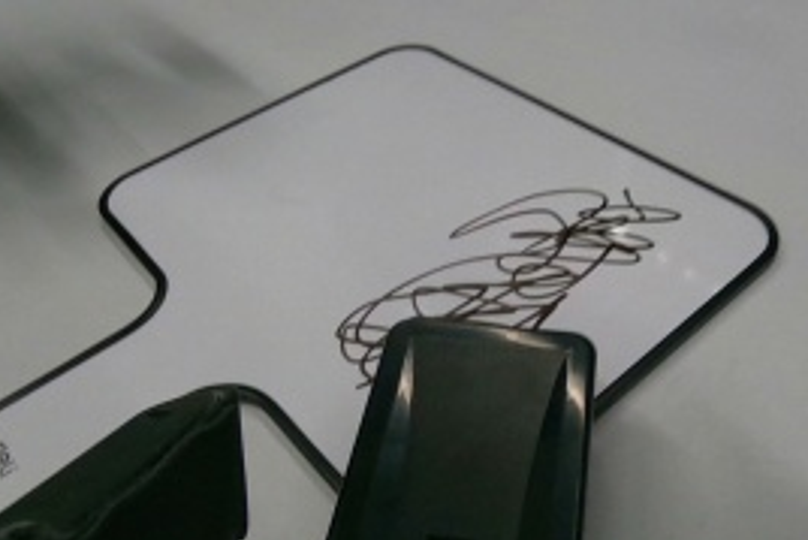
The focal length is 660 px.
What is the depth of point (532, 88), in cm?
28.5
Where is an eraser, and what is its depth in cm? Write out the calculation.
Location: (465, 511)
Endpoints: (333, 518), (580, 538)
Size in pixels = sqrt((580 - 333)**2 + (538 - 518)**2) = 248 px
Real size ~ 4.8 cm
Depth = focal length * real size / size in pixels = 660 * 4.8 / 248 = 12.8 cm
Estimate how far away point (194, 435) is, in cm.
7.6
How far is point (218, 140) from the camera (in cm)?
27.3
